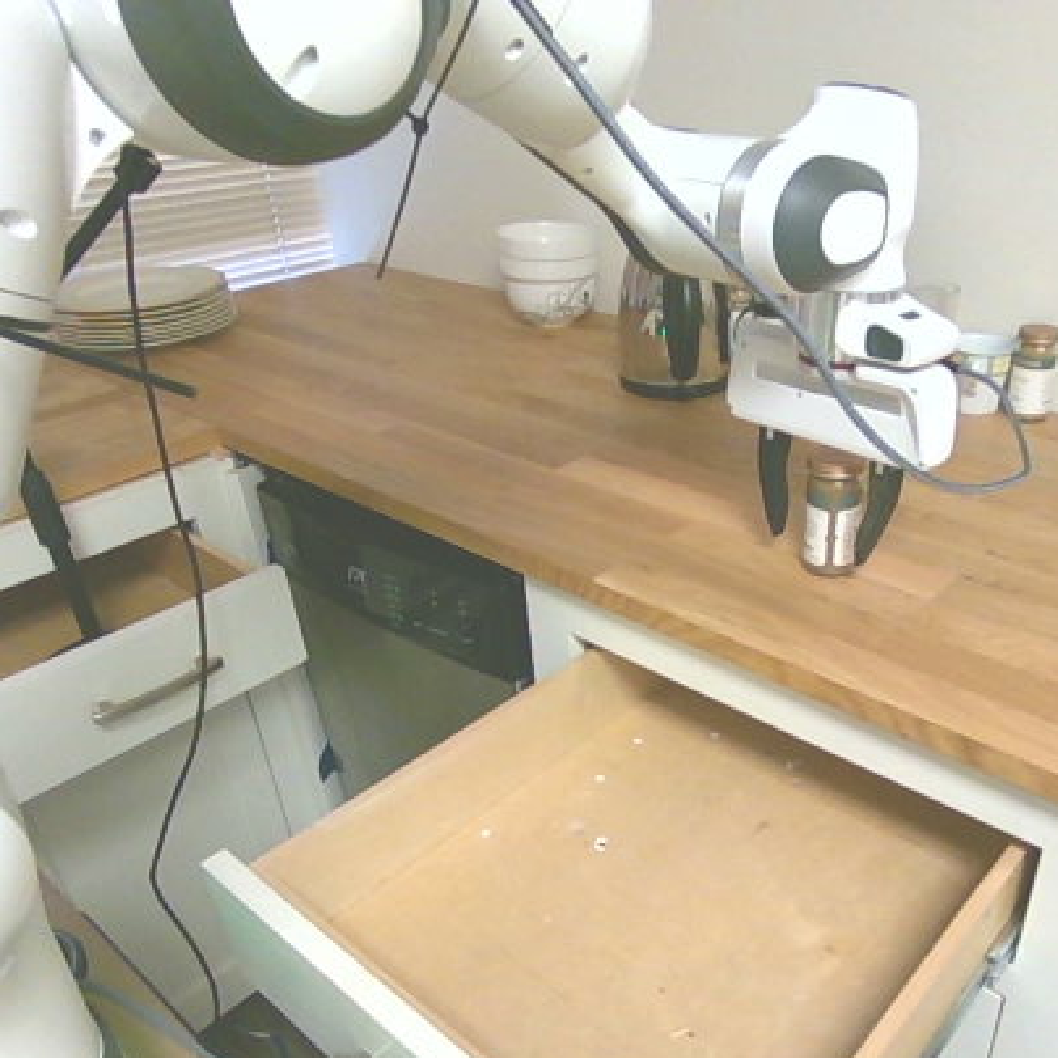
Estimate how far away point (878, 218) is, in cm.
66.9
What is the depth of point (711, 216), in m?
0.662
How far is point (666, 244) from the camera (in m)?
0.701
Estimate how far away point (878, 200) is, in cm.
66.2
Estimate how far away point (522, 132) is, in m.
0.510
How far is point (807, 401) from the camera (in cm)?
80.7
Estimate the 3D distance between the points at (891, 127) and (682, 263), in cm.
16.2
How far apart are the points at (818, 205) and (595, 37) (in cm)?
21.2
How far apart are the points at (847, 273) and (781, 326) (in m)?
0.149
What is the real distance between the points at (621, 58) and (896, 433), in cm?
36.4
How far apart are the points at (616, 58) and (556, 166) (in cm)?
16.9
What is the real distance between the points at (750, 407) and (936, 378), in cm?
17.1
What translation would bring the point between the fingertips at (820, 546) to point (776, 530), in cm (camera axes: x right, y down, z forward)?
-3.6, -1.5, 1.5
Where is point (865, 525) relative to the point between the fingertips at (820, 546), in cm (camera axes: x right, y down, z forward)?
2.8, -1.3, -5.3
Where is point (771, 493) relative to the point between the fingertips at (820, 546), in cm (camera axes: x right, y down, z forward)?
-4.2, -4.5, 0.5
